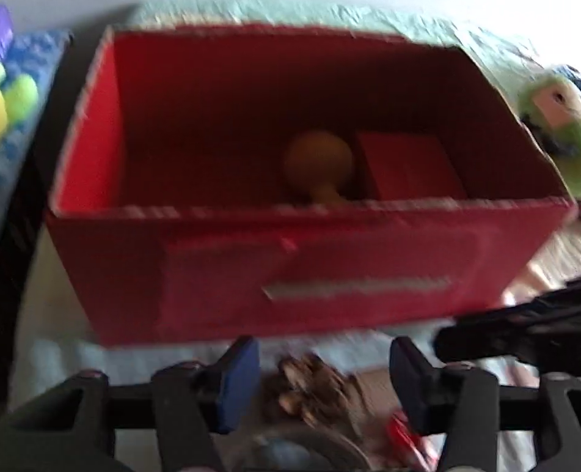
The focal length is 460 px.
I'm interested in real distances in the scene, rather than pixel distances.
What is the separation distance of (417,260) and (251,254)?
3.75 inches

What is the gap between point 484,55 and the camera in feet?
2.058

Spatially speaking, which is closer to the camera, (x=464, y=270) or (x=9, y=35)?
(x=464, y=270)

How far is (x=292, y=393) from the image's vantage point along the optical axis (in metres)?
0.243

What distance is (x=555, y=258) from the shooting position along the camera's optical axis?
1.219 ft

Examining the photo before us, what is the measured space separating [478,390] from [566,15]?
0.904 m

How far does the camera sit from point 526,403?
8.3 centimetres

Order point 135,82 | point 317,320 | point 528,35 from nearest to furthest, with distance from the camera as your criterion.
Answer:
point 317,320 < point 135,82 < point 528,35

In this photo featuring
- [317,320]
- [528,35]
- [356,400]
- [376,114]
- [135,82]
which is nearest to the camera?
[356,400]

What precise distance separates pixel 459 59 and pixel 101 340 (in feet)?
1.147

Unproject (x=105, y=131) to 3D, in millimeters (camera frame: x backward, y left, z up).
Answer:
(-299, 133, 74)

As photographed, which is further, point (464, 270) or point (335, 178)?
point (335, 178)

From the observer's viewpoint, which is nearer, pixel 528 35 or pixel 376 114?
pixel 376 114

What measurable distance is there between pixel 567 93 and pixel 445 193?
173mm

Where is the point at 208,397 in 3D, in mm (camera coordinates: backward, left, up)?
(-97, 19, -36)

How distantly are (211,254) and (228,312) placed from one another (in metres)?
0.059

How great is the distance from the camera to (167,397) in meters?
0.087

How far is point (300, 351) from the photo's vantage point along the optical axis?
0.292 meters

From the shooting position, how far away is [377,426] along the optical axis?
0.243m

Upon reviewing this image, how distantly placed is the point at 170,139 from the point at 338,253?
0.725 feet

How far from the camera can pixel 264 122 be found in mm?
382

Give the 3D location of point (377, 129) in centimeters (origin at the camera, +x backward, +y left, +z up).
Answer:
(-39.9, -7.8, 9.6)

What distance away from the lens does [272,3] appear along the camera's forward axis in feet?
2.097
